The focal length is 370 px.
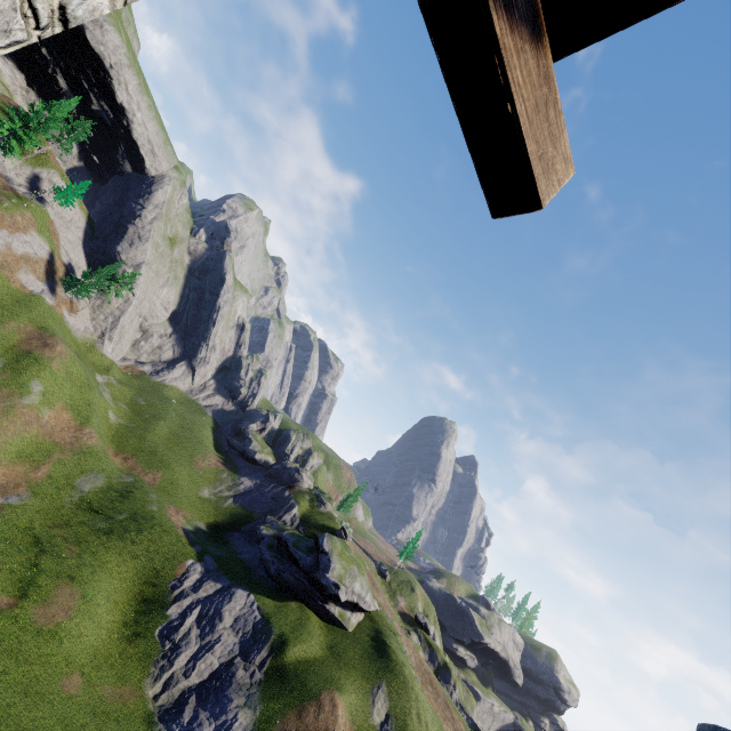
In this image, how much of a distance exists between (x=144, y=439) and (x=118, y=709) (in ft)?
119

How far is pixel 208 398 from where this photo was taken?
3049 inches

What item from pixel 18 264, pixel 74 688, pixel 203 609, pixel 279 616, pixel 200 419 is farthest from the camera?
pixel 200 419

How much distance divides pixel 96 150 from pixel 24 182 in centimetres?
2017

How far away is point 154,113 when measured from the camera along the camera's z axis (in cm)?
7044

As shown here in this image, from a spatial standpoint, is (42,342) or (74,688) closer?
(74,688)

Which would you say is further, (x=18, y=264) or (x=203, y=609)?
(x=18, y=264)

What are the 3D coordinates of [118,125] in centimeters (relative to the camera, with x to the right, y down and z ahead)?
(-4495, -4370, 6644)

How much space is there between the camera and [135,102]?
65.4 m

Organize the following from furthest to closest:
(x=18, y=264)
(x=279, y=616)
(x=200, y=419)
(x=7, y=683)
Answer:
(x=200, y=419), (x=18, y=264), (x=279, y=616), (x=7, y=683)

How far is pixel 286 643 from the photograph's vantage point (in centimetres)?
3562

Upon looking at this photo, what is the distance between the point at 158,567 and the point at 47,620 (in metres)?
11.7

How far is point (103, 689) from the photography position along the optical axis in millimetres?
26188

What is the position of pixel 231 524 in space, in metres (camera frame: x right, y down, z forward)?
(-19.58, 23.24, 53.31)

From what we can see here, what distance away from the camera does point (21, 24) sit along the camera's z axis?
2.95 m

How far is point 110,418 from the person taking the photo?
2096 inches

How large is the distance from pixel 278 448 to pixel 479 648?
57.2m

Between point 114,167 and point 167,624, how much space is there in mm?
81121

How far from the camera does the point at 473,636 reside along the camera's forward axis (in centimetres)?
7162

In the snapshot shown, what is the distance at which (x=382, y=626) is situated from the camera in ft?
151

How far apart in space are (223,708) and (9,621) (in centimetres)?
1660

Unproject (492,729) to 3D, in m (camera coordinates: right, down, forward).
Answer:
(25.37, 72.47, 72.81)

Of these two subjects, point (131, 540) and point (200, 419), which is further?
point (200, 419)
